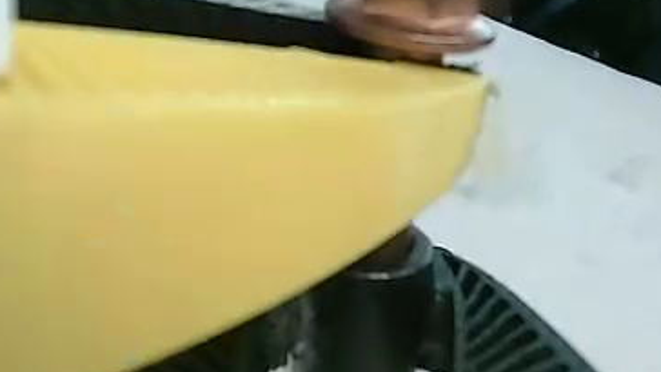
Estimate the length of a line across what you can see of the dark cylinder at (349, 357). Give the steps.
True size ≈ 1.8 cm
Edge pixels: (295, 348), (413, 369)
Apparent size = √((413 - 295)² + (369 - 348)²) = 120 px
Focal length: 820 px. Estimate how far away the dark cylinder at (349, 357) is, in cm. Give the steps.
Depth = focal length × true size / apparent size = 820 × 1.8 / 120 = 12.3 cm
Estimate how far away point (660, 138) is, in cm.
38.6
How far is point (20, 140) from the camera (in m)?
0.054
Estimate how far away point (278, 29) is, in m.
0.104
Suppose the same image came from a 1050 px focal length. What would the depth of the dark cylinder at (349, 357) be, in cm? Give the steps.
Depth = focal length × true size / apparent size = 1050 × 1.8 / 120 = 15.8 cm
